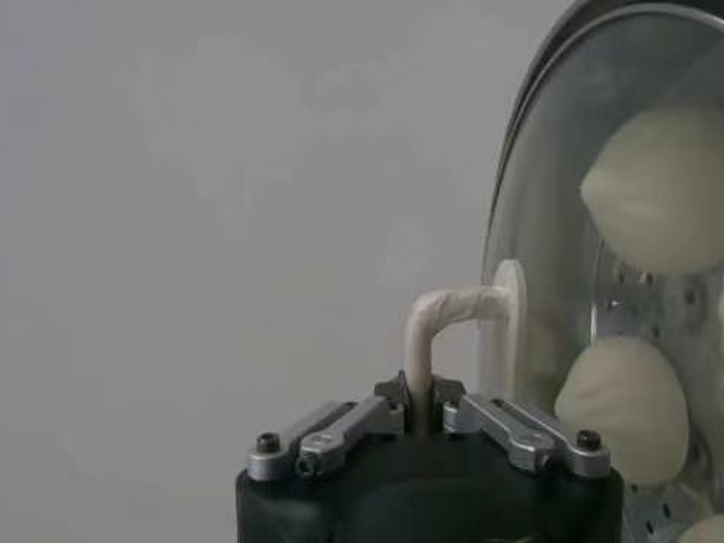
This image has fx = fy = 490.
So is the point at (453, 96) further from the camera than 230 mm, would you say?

yes

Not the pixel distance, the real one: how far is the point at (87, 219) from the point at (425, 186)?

approximately 355 mm

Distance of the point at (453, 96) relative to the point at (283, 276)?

approximately 278 mm

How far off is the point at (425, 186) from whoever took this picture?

approximately 530 mm

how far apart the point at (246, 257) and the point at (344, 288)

approximately 107 mm

